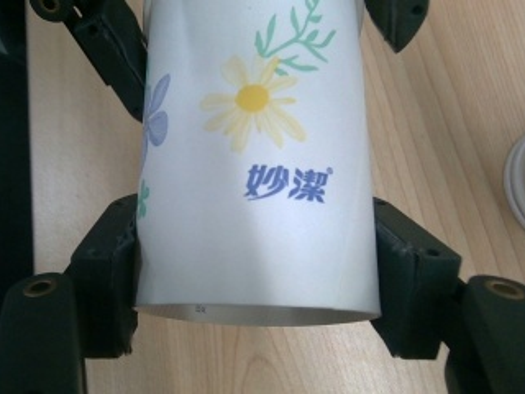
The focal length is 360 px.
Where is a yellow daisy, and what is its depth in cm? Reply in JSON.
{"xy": [250, 109], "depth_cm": 6.7}
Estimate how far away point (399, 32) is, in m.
0.10
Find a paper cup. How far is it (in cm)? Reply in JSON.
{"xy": [256, 217], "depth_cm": 6.4}
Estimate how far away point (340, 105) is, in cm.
7.1
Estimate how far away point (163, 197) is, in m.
0.07
